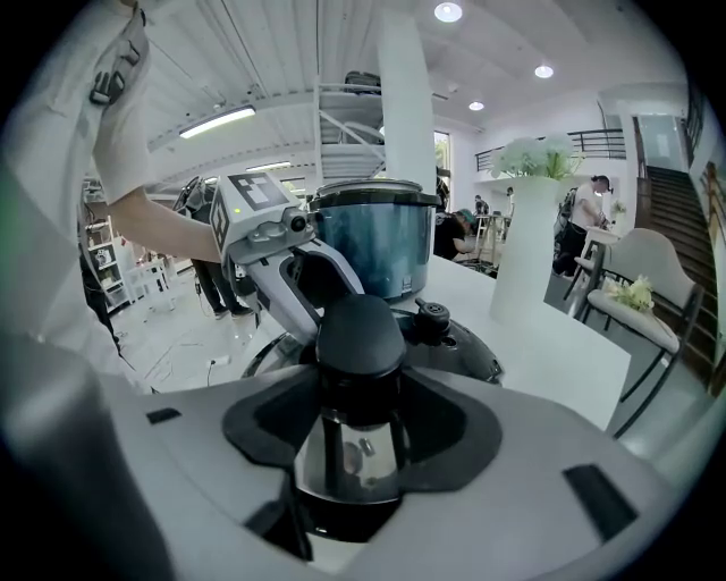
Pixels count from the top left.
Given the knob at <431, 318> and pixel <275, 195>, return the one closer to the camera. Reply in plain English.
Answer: Checking the knob at <431, 318> against pixel <275, 195>, the one with less depth is the knob at <431, 318>.
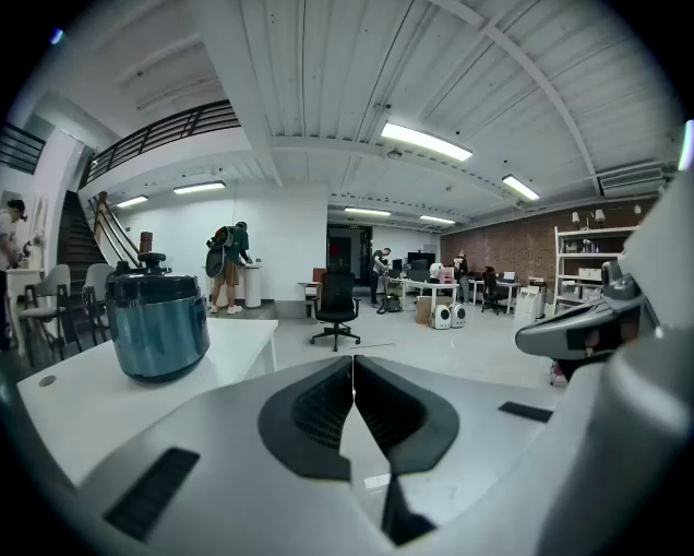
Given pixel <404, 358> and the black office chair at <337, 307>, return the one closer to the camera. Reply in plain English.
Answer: Checking pixel <404, 358> against the black office chair at <337, 307>, the one with less depth is pixel <404, 358>.
